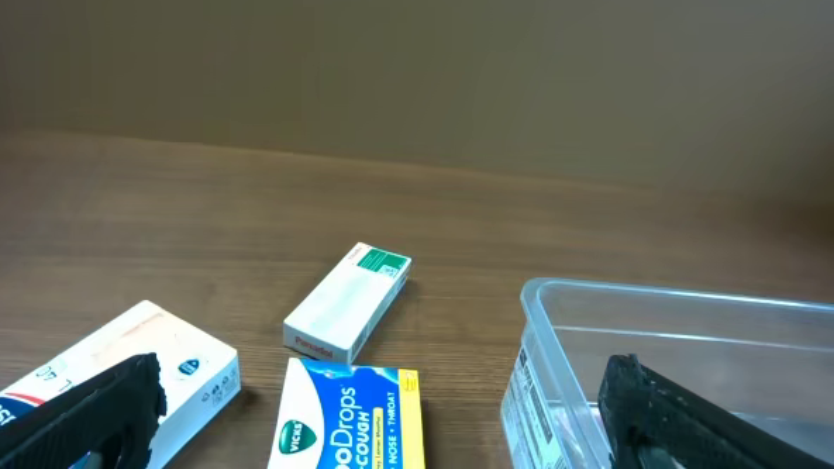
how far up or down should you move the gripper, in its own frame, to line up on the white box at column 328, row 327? 5.1 inches down
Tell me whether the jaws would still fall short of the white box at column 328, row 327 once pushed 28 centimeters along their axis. no
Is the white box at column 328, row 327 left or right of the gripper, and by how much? 1.4 inches to the left
